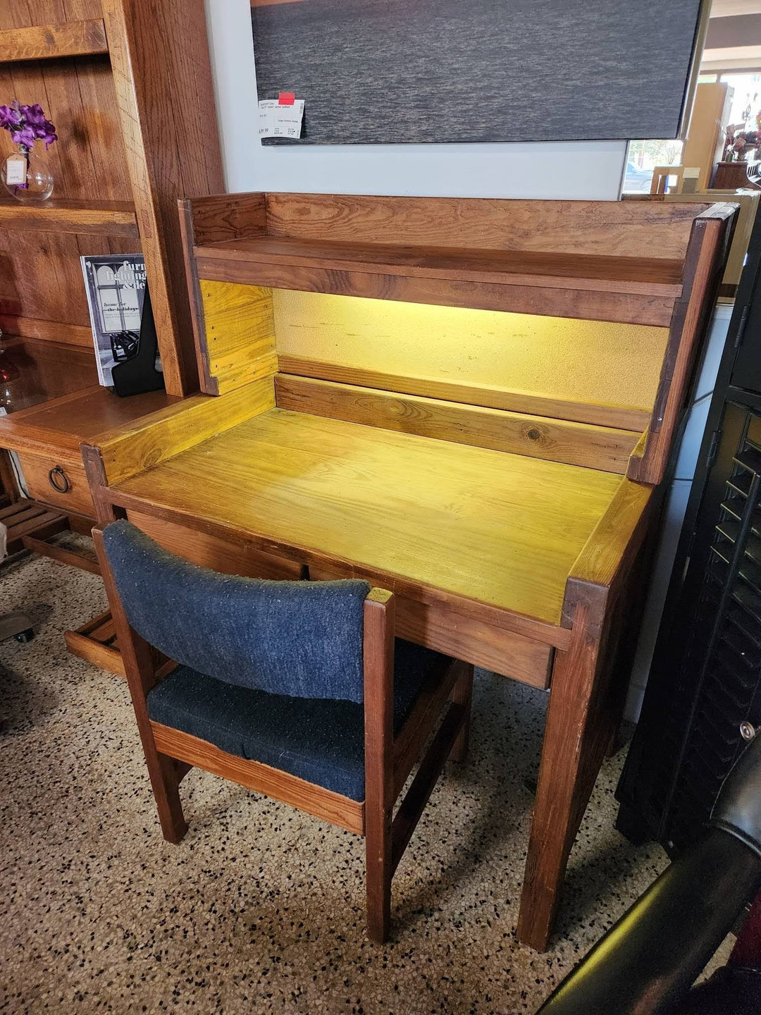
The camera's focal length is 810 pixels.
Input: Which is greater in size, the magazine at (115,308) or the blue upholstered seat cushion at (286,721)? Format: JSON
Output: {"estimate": "blue upholstered seat cushion"}
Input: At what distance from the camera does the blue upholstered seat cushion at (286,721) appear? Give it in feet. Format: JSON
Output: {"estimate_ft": 4.4}
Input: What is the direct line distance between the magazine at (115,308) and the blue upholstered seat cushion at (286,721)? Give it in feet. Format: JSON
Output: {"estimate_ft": 3.6}
